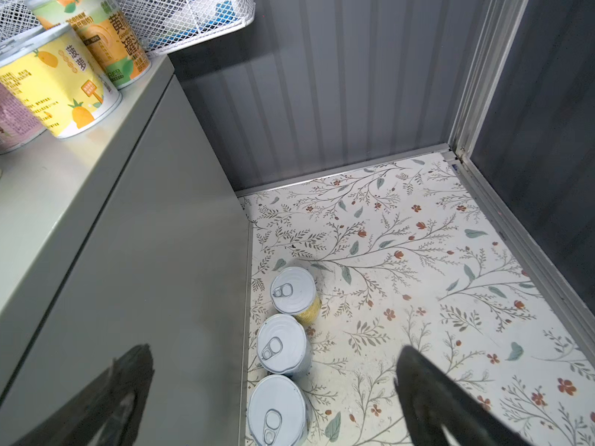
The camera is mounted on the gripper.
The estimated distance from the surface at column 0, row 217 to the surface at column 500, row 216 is 671 mm.
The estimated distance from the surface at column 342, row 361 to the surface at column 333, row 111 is 449 mm.
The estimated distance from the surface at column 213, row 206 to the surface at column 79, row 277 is 236 mm.
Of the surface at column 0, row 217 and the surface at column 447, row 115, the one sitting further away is the surface at column 447, row 115.
